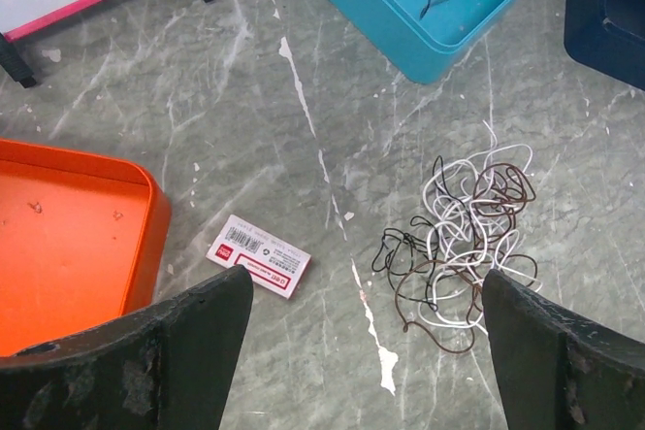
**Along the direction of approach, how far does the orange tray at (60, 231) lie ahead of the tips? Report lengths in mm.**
98 mm.

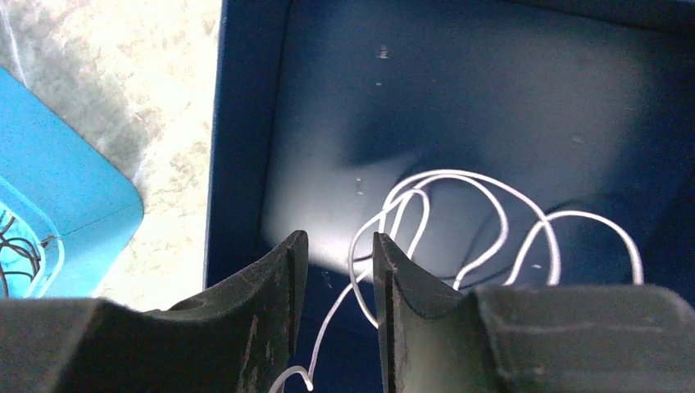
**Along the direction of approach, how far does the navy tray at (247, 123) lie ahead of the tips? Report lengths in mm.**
36 mm.

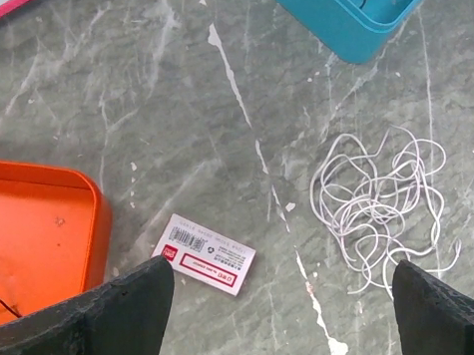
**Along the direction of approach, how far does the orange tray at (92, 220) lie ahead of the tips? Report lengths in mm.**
82 mm.

